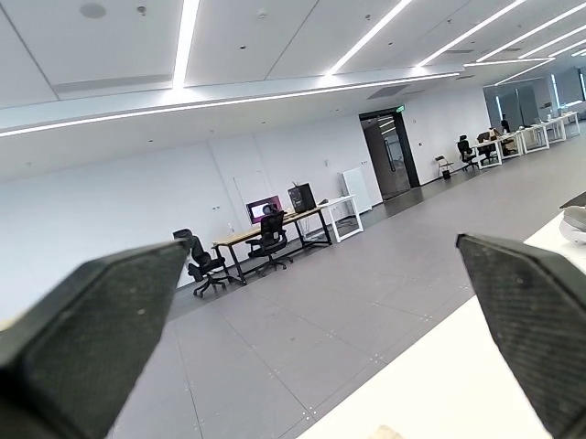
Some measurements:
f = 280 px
**Find the depth of the spot at (x=519, y=343). Give it in centimeters. Round it.**
7 centimeters

**the spot at (x=542, y=420) vs the spot at (x=282, y=388), which is further away**
the spot at (x=282, y=388)

**Need depth of the spot at (x=502, y=265) from the camera. Give it in centimeters. Round it.**
7 centimeters

**What's the range from the camera to the spot at (x=138, y=350)? Give it in centimeters. Round it.**
6 centimeters

**If I'm looking through this camera, how far away is the spot at (x=495, y=284)? Give it in centimeters. Round it.**
7 centimeters

**For this image, determine the depth of the spot at (x=167, y=280). Give it in centimeters. Round it.**
8 centimeters

